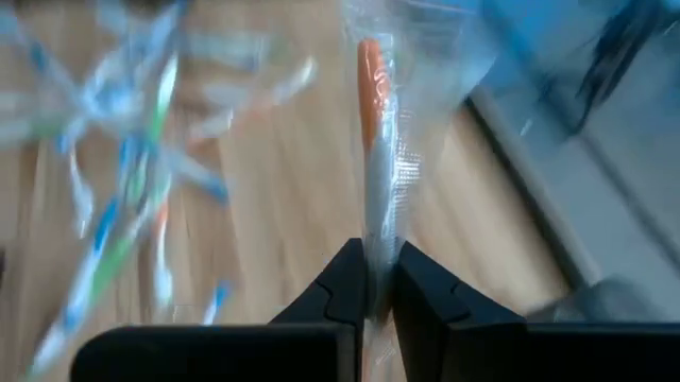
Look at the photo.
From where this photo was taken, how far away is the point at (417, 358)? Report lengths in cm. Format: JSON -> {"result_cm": 7.3}
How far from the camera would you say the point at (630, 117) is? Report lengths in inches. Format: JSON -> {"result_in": 72.6}
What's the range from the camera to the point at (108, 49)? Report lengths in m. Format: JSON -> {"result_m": 0.421}
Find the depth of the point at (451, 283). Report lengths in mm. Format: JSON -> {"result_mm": 72}
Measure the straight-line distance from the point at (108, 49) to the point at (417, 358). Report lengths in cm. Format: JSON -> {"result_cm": 51.1}
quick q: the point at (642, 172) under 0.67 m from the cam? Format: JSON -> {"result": false}
